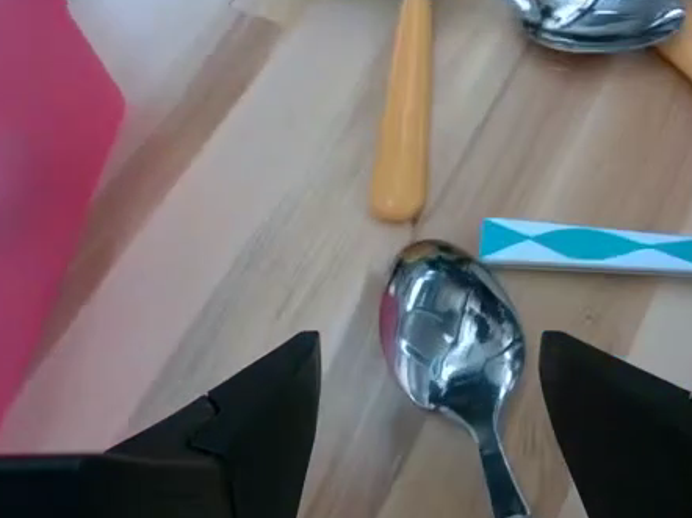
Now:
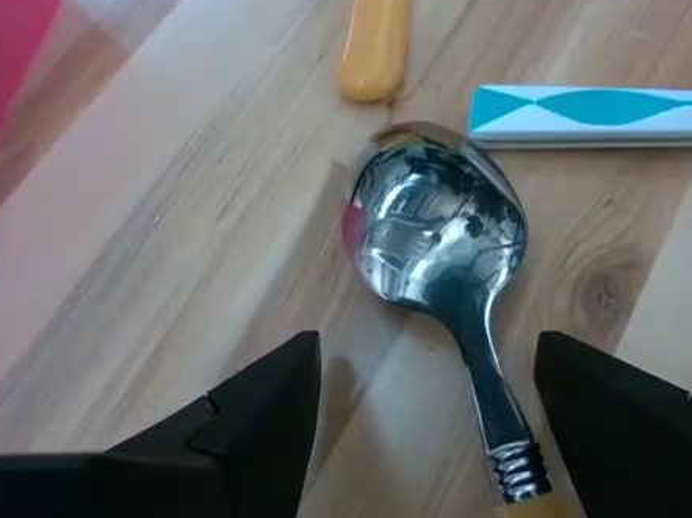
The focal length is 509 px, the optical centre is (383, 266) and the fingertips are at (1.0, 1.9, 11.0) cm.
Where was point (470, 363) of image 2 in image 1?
[481, 451]
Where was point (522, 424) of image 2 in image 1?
[523, 501]
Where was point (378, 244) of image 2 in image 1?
[405, 336]
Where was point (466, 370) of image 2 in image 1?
[478, 458]
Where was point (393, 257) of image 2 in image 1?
[418, 353]
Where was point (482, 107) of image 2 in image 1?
[489, 238]
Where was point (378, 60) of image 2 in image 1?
[401, 188]
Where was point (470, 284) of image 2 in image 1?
[481, 385]
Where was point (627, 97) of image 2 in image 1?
[602, 238]
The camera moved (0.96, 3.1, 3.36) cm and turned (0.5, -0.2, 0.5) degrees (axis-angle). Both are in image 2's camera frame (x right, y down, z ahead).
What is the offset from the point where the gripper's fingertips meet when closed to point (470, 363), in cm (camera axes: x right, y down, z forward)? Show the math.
Same point in image 1: (481, 451)
Lens distortion: small
With the camera's turn undone = (481, 451) rotated by (-0.5, 0.2, -0.5) degrees = (485, 455)
Parallax in y = 455 - 363 = 92 px
Pixels from centre = 455 - 266 = 189 px
Depth = (focal length * move down - pixels from centre * move ahead) / parallax = (509 * 3.1 - 189 * 3.36) / 92 = (1577.9 - 635.04) / 92 = 942.86 / 92 = 10.2 cm
Right of the camera = (x - centre x) * depth / focal length = (470 - 383) * 10.2 / 509 = 1.7 cm
Down from the camera = (y - centre y) * depth / focal length = (363 - 266) * 10.2 / 509 = 1.9 cm
Offset = (right, down, depth) - fingertips = (1.7, 1.9, 10.2) - (1.0, 1.9, 11.0) = (0.7, 0.0, -0.8) cm
Would the fingertips close on that exact spot? yes
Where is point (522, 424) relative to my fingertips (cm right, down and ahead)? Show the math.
Same point in image 1: (523, 501)
Lens distortion: small
With the camera's turn undone = (523, 501) rotated by (-0.5, 0.2, -0.5) degrees = (528, 505)
Parallax in y = 505 - 424 = 81 px
Pixels from centre = 505 - 266 = 239 px
Depth = (focal length * move down - pixels from centre * move ahead) / parallax = (509 * 3.1 - 239 * 3.36) / 81 = (1577.9 - 803.04) / 81 = 774.86 / 81 = 9.6 cm
Right of the camera = (x - centre x) * depth / focal length = (522 - 383) * 9.6 / 509 = 2.6 cm
Down from the camera = (y - centre y) * depth / focal length = (424 - 266) * 9.6 / 509 = 3.0 cm
Offset = (right, down, depth) - fingertips = (2.6, 3.0, 9.6) - (1.0, 1.9, 11.0) = (1.6, 1.1, -1.4) cm
Would the fingertips close on that exact spot? yes
